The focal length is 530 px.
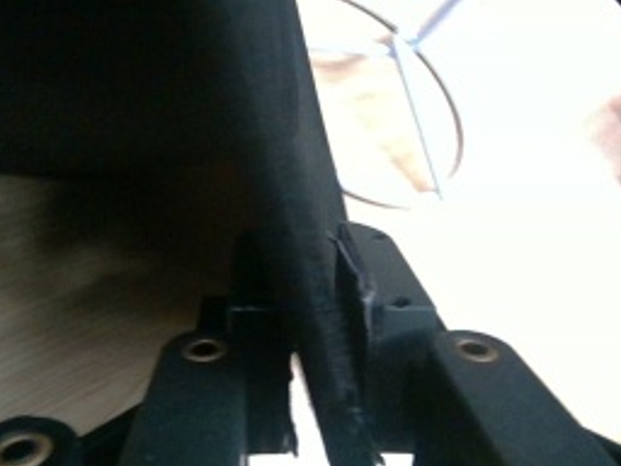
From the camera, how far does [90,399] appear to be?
13.7cm

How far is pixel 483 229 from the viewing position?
0.259 meters

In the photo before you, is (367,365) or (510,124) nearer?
(367,365)

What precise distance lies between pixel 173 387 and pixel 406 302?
1.41 inches

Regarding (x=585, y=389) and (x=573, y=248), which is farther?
(x=573, y=248)

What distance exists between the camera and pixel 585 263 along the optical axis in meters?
0.291

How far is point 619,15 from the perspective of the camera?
1.702 ft

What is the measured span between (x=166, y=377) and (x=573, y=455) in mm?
48

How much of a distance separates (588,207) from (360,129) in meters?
0.159

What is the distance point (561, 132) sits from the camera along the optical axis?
13.73 inches

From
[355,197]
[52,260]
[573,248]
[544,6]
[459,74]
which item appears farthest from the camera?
[544,6]

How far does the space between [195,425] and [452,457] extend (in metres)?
0.033

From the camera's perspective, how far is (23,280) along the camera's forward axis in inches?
5.60

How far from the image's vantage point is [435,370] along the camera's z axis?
2.87 inches

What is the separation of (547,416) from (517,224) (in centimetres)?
22.8

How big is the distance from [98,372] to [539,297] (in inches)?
7.95

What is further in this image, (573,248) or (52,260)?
(573,248)

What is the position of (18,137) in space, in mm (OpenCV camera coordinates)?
(-75, -25, 129)

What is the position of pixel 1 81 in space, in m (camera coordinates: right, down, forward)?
(-0.069, -0.034, 0.112)

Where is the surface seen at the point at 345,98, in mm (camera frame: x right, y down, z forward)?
(16, -64, 254)

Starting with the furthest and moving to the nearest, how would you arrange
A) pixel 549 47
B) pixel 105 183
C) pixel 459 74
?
1. pixel 549 47
2. pixel 459 74
3. pixel 105 183

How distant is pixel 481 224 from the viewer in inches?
10.26

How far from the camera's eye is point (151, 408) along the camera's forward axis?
0.200ft
